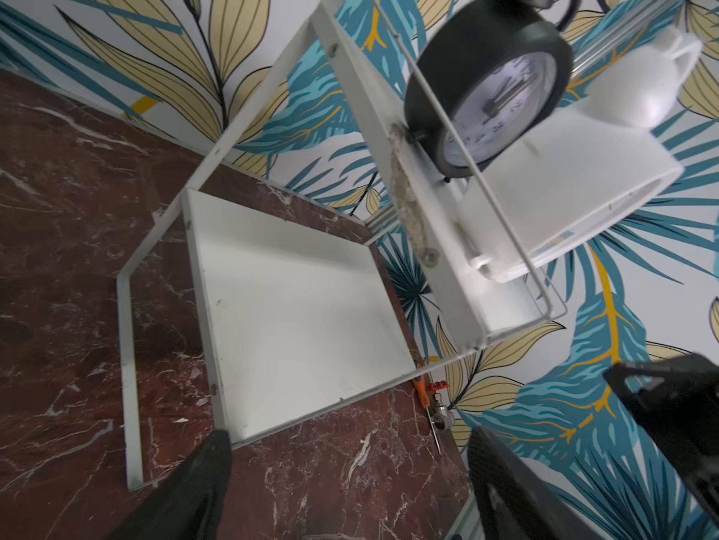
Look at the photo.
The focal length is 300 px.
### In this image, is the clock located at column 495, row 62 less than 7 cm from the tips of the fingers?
No

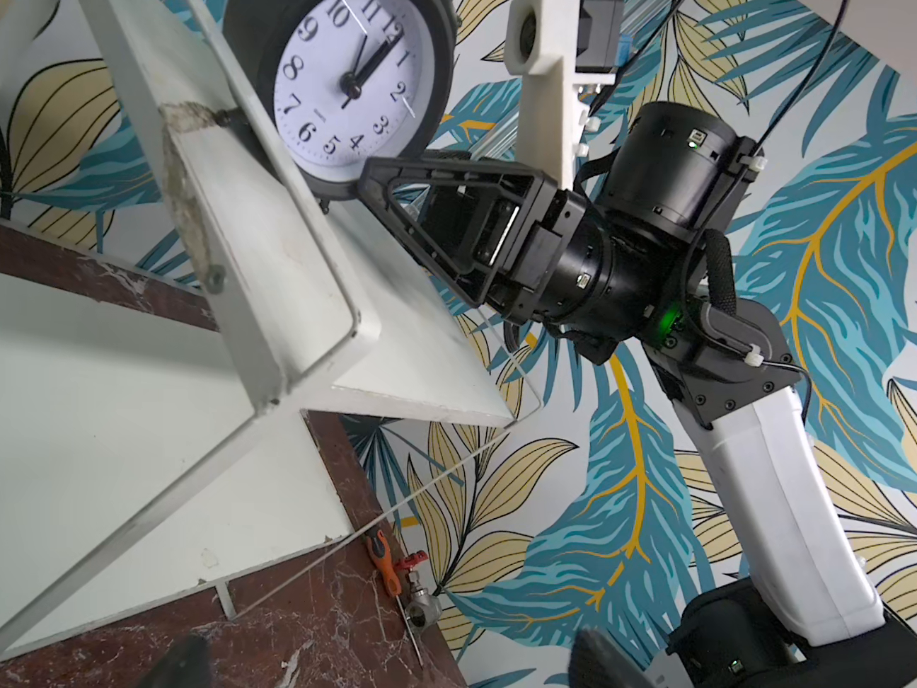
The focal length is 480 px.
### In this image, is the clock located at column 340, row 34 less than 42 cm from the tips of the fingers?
Yes

